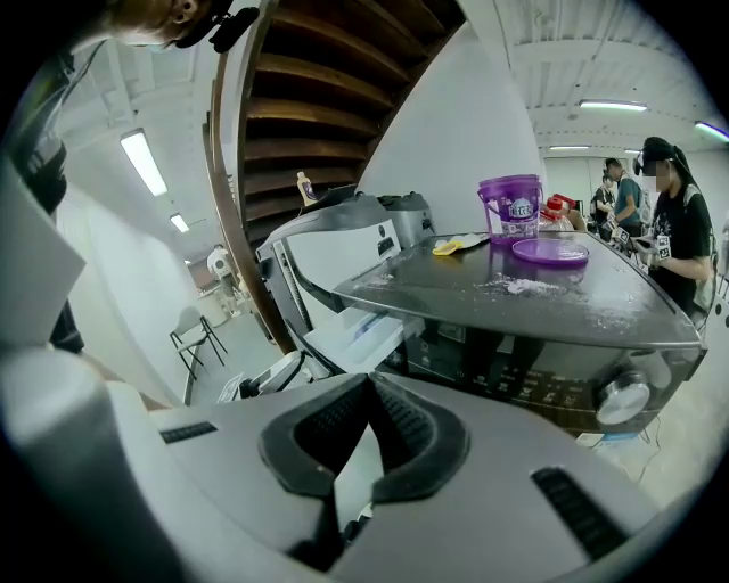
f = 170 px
The distance from the camera to the spot at pixel [476, 144] is 94.2 cm.
In this photo, of the spot at pixel [474, 252] and the spot at pixel [483, 329], the one closer to the camera is the spot at pixel [483, 329].
The picture puts the spot at pixel [414, 194] at a depth of 115.5 cm.
The picture puts the spot at pixel [243, 260] at a depth of 127.7 cm.
Measured in 3D, the distance from the spot at pixel [391, 162] to the spot at pixel [483, 329] is 179.4 cm.
The straight-line distance between the spot at pixel [474, 252] and the spot at pixel [476, 144] is 129.7 cm.
